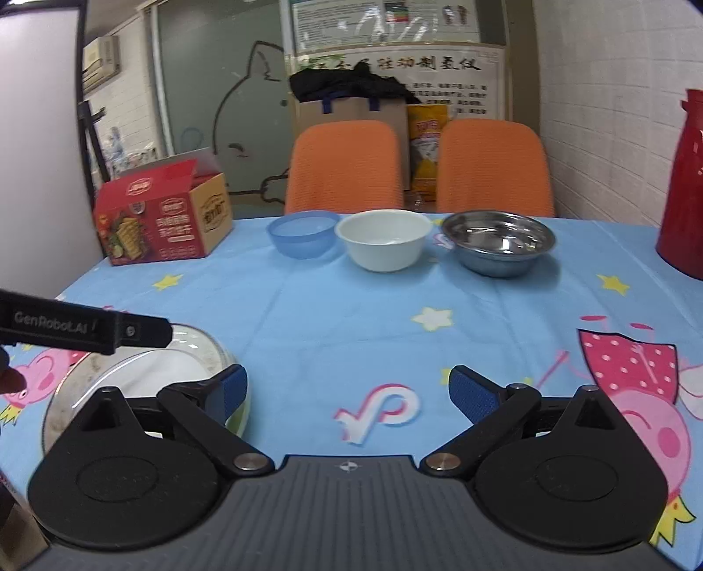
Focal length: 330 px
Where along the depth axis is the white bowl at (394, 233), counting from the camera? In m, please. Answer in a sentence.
Seen from the camera, the white bowl at (394, 233) lies at a depth of 0.427 m.
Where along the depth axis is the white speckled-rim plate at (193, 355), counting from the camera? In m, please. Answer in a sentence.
Seen from the camera, the white speckled-rim plate at (193, 355) lies at a depth of 0.242 m.
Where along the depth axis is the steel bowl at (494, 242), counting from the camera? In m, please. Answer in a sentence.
Seen from the camera, the steel bowl at (494, 242) lies at a depth of 0.388 m.
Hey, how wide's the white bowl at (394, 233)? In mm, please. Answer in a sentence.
The white bowl at (394, 233) is roughly 89 mm across.
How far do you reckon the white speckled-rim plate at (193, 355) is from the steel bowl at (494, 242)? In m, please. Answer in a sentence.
Taking depth into account, the white speckled-rim plate at (193, 355) and the steel bowl at (494, 242) are 0.361 m apart.
